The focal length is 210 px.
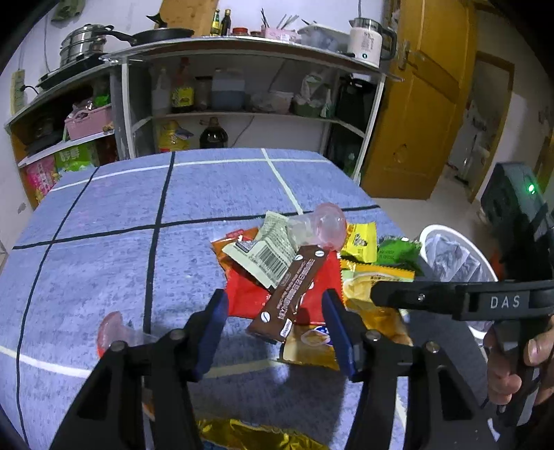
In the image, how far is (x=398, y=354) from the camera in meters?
0.064

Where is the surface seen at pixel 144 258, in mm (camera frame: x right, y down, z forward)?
(-120, 20, 170)

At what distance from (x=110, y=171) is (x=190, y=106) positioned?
2.403ft

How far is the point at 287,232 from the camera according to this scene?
190 mm

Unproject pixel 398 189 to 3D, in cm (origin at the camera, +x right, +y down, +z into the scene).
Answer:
(79.7, -30.7, 117.6)

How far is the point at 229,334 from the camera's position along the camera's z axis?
13.6 centimetres

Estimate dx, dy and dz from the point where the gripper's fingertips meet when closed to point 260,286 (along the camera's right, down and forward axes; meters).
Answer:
(-0.010, 0.004, 0.032)

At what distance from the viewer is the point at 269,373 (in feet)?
0.390

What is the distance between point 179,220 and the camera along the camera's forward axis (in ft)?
0.702

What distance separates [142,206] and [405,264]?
0.980 feet

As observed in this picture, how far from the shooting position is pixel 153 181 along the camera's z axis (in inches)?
10.42

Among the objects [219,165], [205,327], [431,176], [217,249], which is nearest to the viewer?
[205,327]

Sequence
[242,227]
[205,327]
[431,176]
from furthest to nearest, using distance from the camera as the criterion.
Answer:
[431,176], [242,227], [205,327]

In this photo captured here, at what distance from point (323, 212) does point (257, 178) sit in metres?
0.153

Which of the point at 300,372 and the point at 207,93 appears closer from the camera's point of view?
the point at 300,372

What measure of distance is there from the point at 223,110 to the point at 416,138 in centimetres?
106.7

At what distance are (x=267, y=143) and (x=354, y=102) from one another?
57.0cm

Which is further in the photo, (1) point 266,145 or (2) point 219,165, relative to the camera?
(1) point 266,145

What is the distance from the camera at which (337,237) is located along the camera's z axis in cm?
17.6

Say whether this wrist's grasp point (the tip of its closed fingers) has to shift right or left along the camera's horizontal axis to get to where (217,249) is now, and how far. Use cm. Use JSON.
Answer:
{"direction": "left", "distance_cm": 5.0}

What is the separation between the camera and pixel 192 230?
0.205 metres

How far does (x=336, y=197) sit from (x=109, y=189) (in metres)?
0.335

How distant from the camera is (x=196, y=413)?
3.55 inches

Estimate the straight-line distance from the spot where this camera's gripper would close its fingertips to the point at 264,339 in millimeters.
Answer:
38

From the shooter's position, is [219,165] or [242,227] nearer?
[242,227]

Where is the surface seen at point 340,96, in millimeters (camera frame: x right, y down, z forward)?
(375, -800, 974)

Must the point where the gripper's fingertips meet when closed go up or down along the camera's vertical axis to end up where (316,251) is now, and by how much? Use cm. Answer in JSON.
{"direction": "up", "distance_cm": 2.3}
